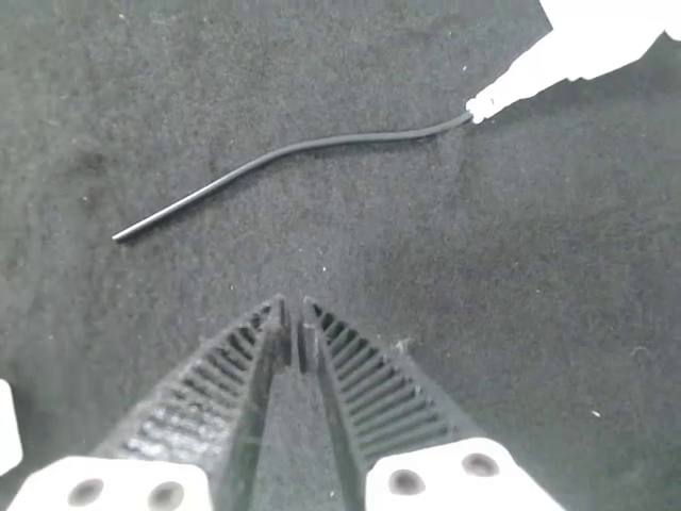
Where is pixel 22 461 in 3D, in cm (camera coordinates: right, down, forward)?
(-10.5, 7.2, 16.2)

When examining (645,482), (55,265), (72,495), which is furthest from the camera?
(55,265)

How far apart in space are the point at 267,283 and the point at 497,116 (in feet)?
0.31

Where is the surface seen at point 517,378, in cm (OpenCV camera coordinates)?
(5.7, 4.0, 15.0)

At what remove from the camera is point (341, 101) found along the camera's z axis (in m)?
0.17

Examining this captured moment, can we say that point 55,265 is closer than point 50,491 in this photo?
No

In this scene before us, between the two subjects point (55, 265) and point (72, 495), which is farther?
point (55, 265)

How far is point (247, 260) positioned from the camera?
0.16 m

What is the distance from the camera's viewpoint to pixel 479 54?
162 mm

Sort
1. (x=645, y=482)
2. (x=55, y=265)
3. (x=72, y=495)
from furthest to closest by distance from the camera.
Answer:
(x=55, y=265)
(x=645, y=482)
(x=72, y=495)

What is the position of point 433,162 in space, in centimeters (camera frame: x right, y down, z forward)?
(3.3, -2.9, 16.0)

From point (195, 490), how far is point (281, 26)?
0.15 m

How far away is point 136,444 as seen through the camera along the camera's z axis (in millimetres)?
82

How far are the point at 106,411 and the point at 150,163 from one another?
0.278 ft

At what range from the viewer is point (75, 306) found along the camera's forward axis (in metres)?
0.17

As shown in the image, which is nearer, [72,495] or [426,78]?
[72,495]

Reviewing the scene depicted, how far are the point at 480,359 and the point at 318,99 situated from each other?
0.10m

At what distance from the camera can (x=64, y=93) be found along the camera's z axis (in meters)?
0.17

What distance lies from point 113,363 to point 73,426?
0.02m

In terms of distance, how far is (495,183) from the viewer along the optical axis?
0.16 metres

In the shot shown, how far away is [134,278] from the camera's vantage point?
165 millimetres

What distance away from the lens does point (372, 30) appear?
0.17 meters

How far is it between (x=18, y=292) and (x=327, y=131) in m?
0.12
